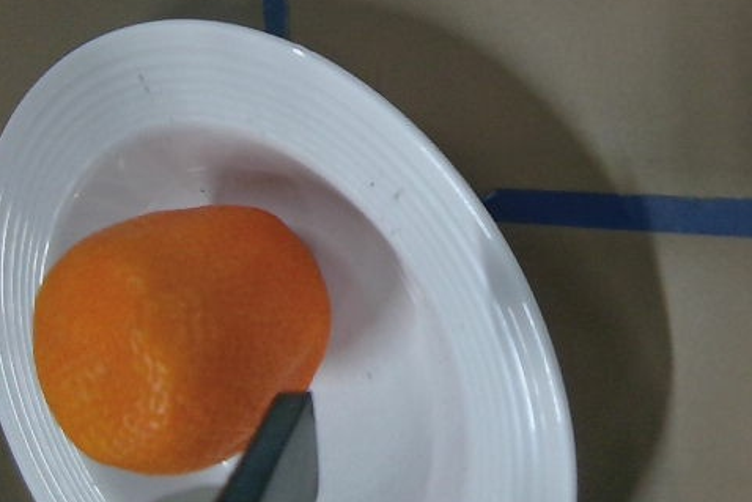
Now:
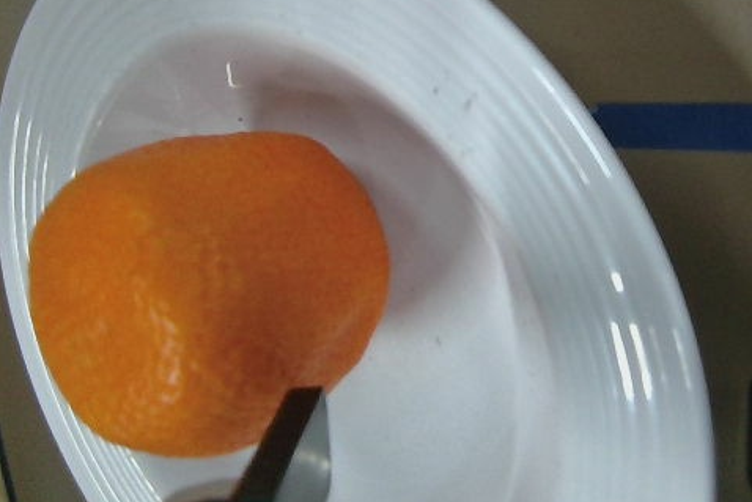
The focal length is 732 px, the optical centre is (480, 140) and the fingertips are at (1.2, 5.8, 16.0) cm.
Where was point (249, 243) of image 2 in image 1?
[223, 301]
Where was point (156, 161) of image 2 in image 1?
[146, 235]
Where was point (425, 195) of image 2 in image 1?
[360, 258]
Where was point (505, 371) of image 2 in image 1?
[424, 400]
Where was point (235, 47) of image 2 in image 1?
[205, 139]
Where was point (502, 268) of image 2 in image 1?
[422, 317]
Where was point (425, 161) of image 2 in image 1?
[360, 232]
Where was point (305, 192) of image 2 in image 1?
[266, 258]
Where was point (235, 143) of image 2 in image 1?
[208, 219]
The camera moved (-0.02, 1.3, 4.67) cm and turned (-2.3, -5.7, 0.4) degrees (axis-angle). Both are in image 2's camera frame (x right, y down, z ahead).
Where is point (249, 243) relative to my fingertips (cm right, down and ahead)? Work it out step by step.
In image 1: (223, 301)
Lens distortion: small
With the camera's turn undone = (223, 301) rotated by (2.3, 5.7, -0.4) degrees = (305, 268)
Disparity in x = 305 - 249 = 56 px
Pixels from centre = 305 - 480 = -175 px
Depth = (focal length * move right - pixels from centre * move ahead) / disparity = (732 * (-0.02) - (-175) * 4.67) / 56 = (-14.64 - (-817.25)) / 56 = 802.61 / 56 = 14.3 cm
Right of the camera = (x - centre x) * depth / focal length = (249 - 480) * 14.3 / 732 = -4.5 cm
Down from the camera = (y - centre y) * depth / focal length = (243 - 140) * 14.3 / 732 = 2.0 cm
Offset = (right, down, depth) - fingertips = (-4.5, 2.0, 14.3) - (1.2, 5.8, 16.0) = (-5.7, -3.8, -1.7) cm
Would closing now pinch that exact spot? no
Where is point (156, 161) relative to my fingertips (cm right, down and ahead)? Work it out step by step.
In image 1: (146, 235)
Lens distortion: small
With the camera's turn undone = (146, 235) rotated by (2.3, 5.7, -0.4) degrees = (232, 204)
Disparity in x = 232 - 156 = 76 px
Pixels from centre = 232 - 480 = -248 px
Depth = (focal length * move right - pixels from centre * move ahead) / disparity = (732 * (-0.02) - (-248) * 4.67) / 76 = (-14.64 - (-1158.16)) / 76 = 1143.52 / 76 = 15.0 cm
Right of the camera = (x - centre x) * depth / focal length = (156 - 480) * 15.0 / 732 = -6.6 cm
Down from the camera = (y - centre y) * depth / focal length = (161 - 140) * 15.0 / 732 = 0.4 cm
Offset = (right, down, depth) - fingertips = (-6.6, 0.4, 15.0) - (1.2, 5.8, 16.0) = (-7.8, -5.4, -1.0) cm
Would closing now pinch that exact spot? no
